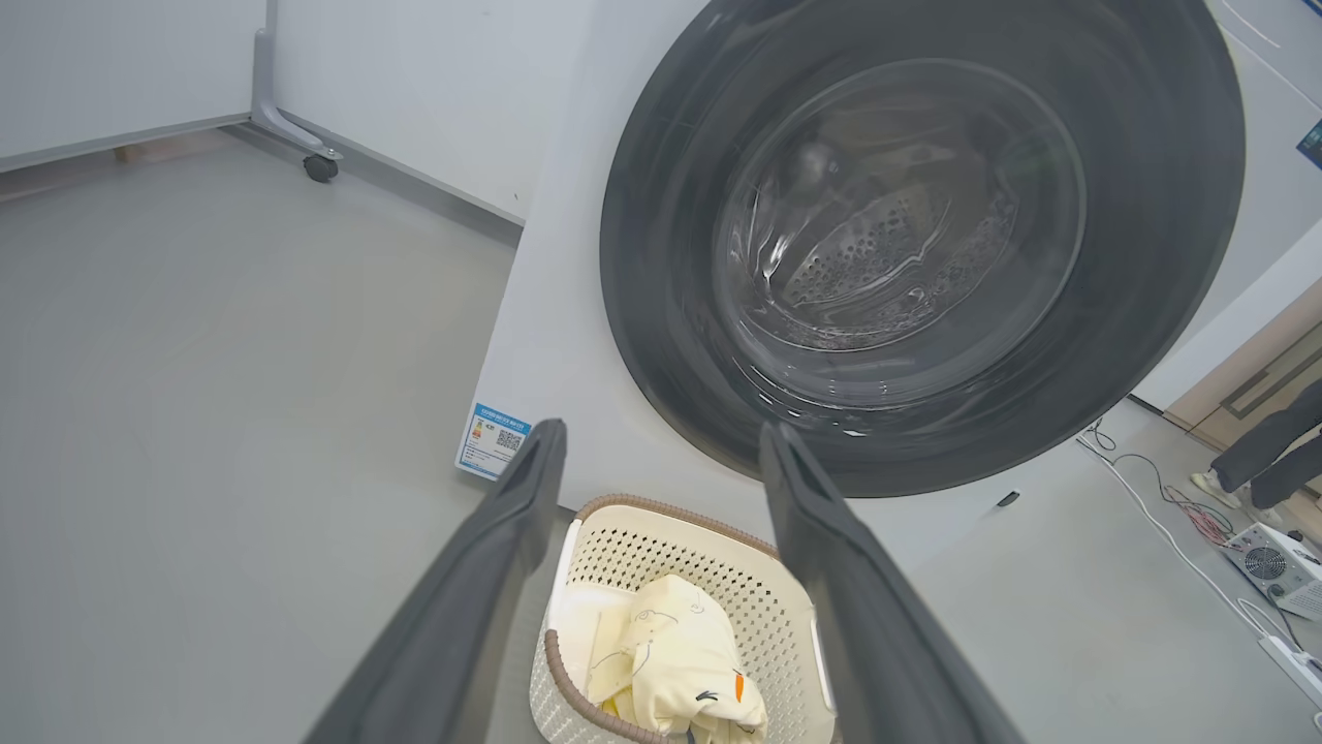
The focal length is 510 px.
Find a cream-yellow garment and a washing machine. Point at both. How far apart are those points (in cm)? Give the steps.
Cream-yellow garment: at (667, 680), depth ≈ 41.7 cm
Washing machine: at (879, 228), depth ≈ 43.6 cm
Difference in the image plane ≈ 42.1 cm
Depth difference = 43.6 - 41.7 = 1.9 cm
Straight-line distance = √(difference in the image plane² + depth difference²) = √(42.1² + 1.9²) = 42.1 cm
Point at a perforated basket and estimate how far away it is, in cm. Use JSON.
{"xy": [635, 540], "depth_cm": 54.6}
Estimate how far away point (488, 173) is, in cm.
104.8
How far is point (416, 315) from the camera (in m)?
0.81
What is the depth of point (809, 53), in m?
0.33
